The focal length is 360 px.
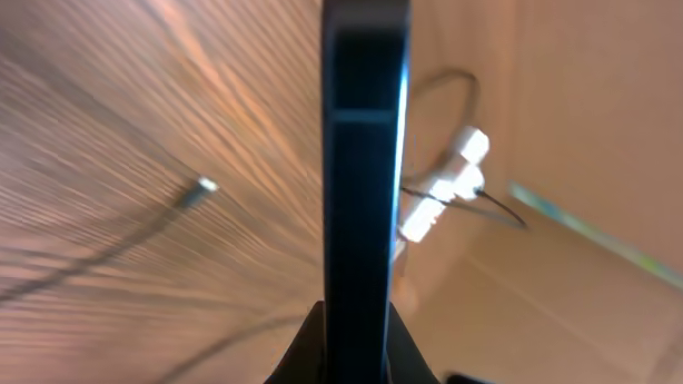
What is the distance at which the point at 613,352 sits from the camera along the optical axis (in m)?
0.753

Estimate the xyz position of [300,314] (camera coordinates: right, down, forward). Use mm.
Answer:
(-58, 175, 516)

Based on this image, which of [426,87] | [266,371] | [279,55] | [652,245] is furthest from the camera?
[652,245]

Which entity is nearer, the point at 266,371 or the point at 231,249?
the point at 231,249

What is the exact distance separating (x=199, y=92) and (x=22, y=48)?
0.095m

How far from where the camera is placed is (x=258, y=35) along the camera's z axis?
26.2 cm

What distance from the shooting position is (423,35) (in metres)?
0.390

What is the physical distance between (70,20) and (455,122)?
478 mm

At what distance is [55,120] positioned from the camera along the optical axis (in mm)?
205

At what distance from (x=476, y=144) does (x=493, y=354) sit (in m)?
0.534

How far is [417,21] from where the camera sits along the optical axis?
1.226 ft

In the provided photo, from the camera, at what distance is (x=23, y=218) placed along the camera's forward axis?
0.219 m

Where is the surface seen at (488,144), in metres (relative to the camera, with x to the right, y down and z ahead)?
(0.281, -0.091, 0.685)

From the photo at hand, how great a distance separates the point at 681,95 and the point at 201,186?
22.49 inches

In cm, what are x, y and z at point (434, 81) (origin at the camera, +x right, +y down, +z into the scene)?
(11.7, -13.8, 45.2)

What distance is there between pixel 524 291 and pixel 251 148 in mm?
809

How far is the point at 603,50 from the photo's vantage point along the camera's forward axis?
46.8 cm

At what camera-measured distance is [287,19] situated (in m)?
0.272

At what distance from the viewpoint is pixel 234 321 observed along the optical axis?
1.366ft

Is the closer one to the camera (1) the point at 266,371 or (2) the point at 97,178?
(2) the point at 97,178

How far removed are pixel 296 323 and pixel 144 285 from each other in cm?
26.4

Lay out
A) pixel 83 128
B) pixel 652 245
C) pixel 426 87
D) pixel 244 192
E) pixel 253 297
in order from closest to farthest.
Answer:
pixel 83 128
pixel 244 192
pixel 253 297
pixel 426 87
pixel 652 245

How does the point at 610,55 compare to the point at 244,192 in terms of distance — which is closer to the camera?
the point at 244,192
